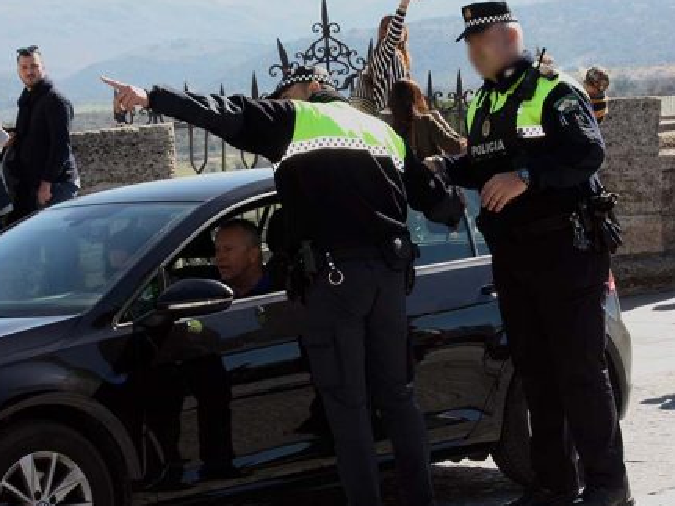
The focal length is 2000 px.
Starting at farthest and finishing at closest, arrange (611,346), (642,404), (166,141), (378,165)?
(166,141) → (642,404) → (611,346) → (378,165)

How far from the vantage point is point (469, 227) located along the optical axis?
27.2 feet

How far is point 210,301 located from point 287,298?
0.33 meters

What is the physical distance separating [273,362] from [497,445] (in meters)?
1.25

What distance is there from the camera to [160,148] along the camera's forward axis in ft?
46.8

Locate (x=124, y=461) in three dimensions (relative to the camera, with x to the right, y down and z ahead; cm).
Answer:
(-75, 73, 698)

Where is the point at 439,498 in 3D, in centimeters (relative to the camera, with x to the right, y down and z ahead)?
(43, 105, 848)

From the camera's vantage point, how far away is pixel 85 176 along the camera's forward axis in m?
14.2

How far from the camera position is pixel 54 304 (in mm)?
7318

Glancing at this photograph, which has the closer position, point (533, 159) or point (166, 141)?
point (533, 159)

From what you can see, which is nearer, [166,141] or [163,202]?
[163,202]

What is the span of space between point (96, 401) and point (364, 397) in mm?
946

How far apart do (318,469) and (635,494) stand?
55.4 inches

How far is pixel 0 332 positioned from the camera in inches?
276

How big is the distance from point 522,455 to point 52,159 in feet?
16.3

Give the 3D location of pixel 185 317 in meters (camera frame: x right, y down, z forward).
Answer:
(-0.55, 0.23, 7.23)

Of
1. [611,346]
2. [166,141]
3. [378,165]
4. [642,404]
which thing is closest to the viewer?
[378,165]

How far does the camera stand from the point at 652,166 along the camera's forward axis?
1708cm

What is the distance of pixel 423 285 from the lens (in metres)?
7.94

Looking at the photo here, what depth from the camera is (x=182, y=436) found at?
7129 millimetres

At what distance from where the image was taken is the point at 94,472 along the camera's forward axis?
6862 millimetres

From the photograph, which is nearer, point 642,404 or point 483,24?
point 483,24

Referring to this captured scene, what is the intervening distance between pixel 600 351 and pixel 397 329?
80 centimetres
